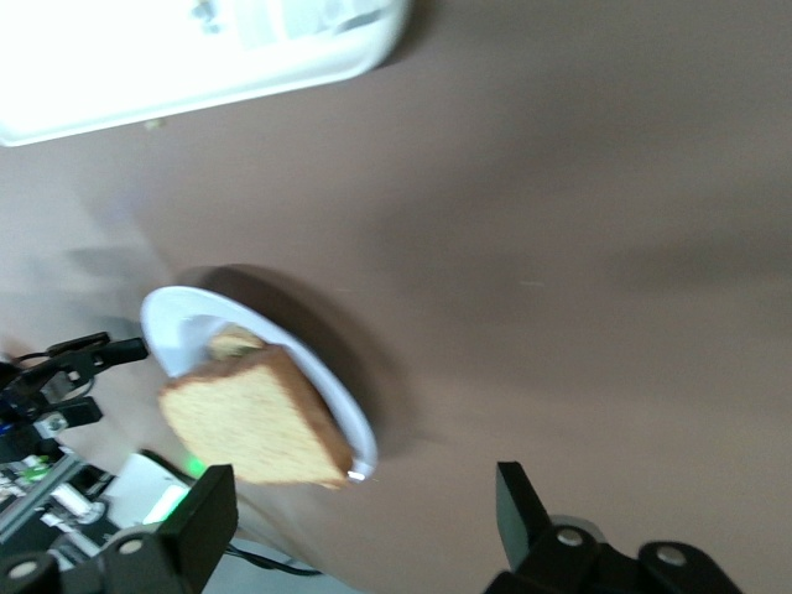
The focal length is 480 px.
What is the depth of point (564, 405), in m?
0.275
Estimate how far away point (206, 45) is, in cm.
23.0
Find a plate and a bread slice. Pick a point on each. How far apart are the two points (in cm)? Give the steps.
Plate: at (180, 316), depth ≈ 37.4 cm
Bread slice: at (249, 411), depth ≈ 34.6 cm
Offset across the image ≈ 9.3 cm
Depth offset = 37.4 - 34.6 = 2.8 cm
Total distance = sqrt(offset across the image^2 + depth offset^2) = sqrt(9.3^2 + 2.8^2) = 9.7 cm
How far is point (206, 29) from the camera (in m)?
0.224
